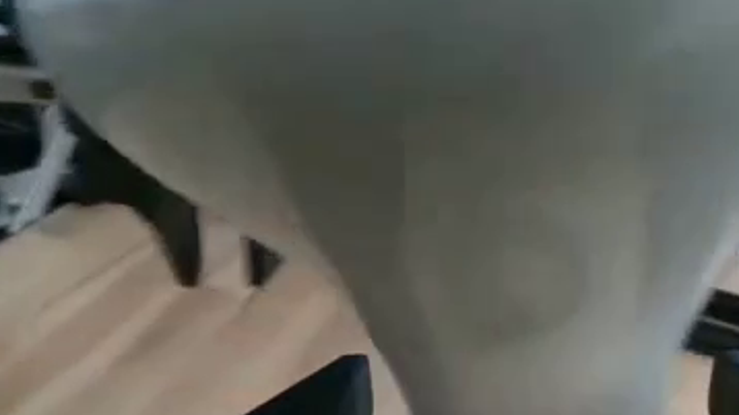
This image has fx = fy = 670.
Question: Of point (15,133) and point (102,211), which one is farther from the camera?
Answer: Point (102,211).

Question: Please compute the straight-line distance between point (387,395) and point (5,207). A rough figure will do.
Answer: 13 inches.

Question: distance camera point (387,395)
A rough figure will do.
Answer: 17 inches.

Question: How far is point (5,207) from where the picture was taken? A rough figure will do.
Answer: 23 inches.

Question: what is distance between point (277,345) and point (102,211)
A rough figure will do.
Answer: 9 inches.

